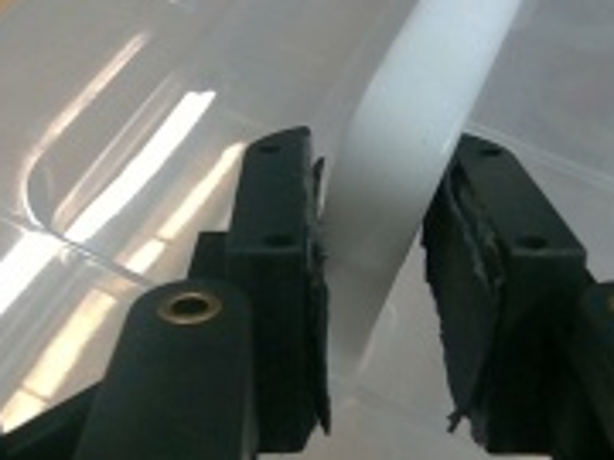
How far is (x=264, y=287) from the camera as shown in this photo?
7.9cm

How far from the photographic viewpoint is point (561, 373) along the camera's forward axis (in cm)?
7.8

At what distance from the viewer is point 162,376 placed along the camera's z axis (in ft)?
0.211

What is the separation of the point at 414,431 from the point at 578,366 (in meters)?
0.233

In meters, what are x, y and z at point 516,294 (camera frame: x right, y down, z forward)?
(0.022, 0.007, 0.077)

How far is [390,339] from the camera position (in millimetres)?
313

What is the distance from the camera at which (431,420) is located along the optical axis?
29.8 centimetres

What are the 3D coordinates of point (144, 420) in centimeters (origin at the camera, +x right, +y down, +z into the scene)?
(-1.3, 1.5, 5.9)

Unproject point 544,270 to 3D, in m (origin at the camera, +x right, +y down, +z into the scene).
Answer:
(0.024, 0.004, 0.076)

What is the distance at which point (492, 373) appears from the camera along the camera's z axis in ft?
0.263

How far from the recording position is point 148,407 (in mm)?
61

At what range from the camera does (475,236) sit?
3.37 inches

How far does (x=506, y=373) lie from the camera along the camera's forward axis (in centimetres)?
8.0
